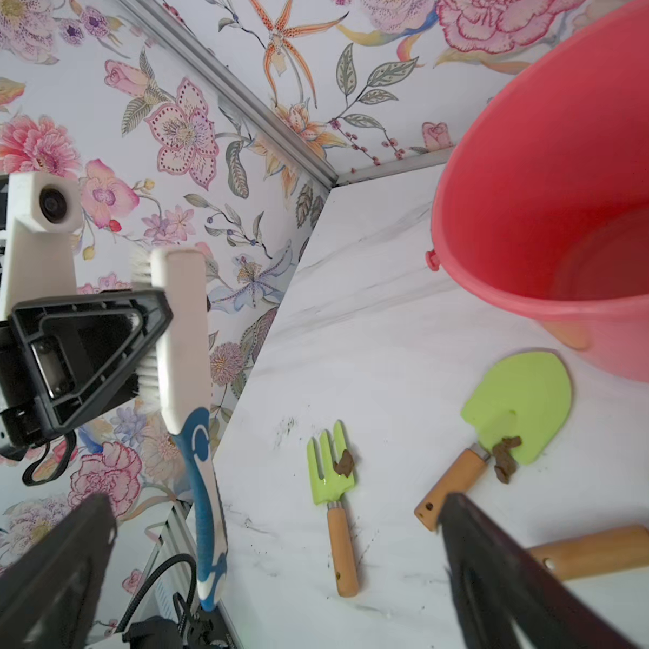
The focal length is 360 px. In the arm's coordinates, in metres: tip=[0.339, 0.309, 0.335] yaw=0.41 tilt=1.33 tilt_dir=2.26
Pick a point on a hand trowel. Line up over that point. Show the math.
Hand trowel: at (520, 399)
Where the gripper would land: (620, 615)
Error right in the picture ~ 0.004 m
Error up in the picture ~ 0.150 m
Picture right, in the arm's axes = (cos(yaw), sin(yaw)) = (cos(0.41), sin(0.41)) = (0.917, 0.399)
Picture up, in the arm's axes = (-sin(yaw), cos(yaw)) = (-0.399, 0.917)
Move = error right * picture right + error up * picture up = 0.004 * (0.917, 0.399) + 0.150 * (-0.399, 0.917) = (-0.056, 0.139) m
Goal = tip + move = (0.339, 0.309) + (-0.056, 0.139) = (0.283, 0.448) m
Distance to move = sqrt((-0.056)**2 + 0.139**2) = 0.150 m
Lined up before moving (within 0.02 m)? 0.150 >= 0.02, so no
